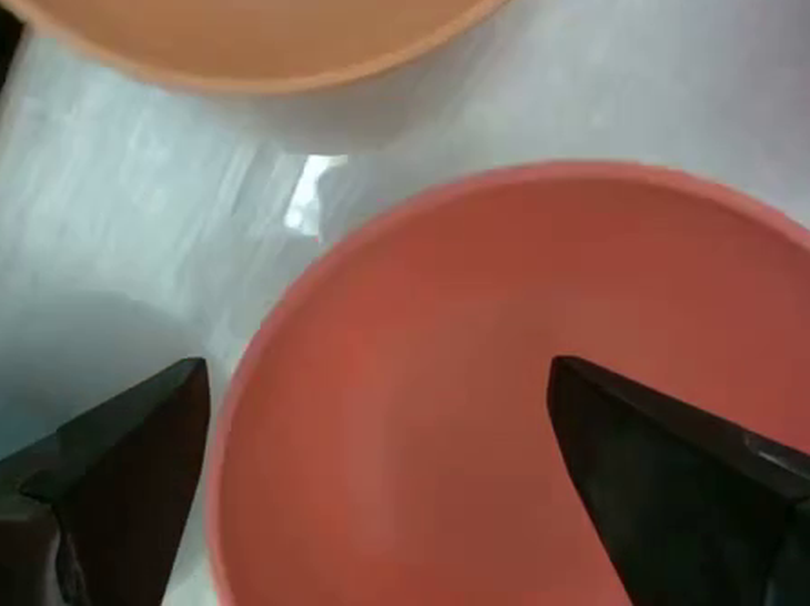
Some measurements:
depth reading for the red bowl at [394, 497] (centimetres): 17.9
sideways alignment to the red bowl (centimetres): right by 1.1
the red bowl vertical displacement from TCP boresight, wrist camera (centimetres): down by 6.7
